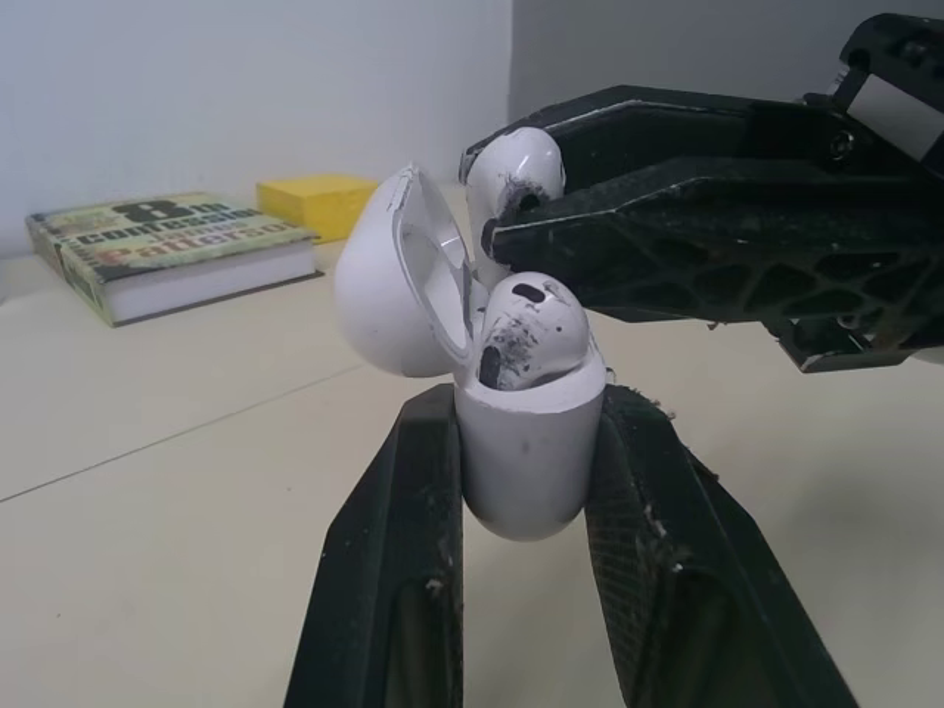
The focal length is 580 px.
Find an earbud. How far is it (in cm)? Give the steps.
Position in the image: (536, 328)
Endpoints: (533, 273), (533, 387)
Size in the image = 387 - 273 = 114 px
Actual size ≈ 1.5 cm
Distance = focal length · actual size / size in the image = 580 · 1.5 / 114 = 7.6 cm
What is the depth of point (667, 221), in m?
0.082
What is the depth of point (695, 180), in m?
0.081
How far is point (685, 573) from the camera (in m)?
0.058
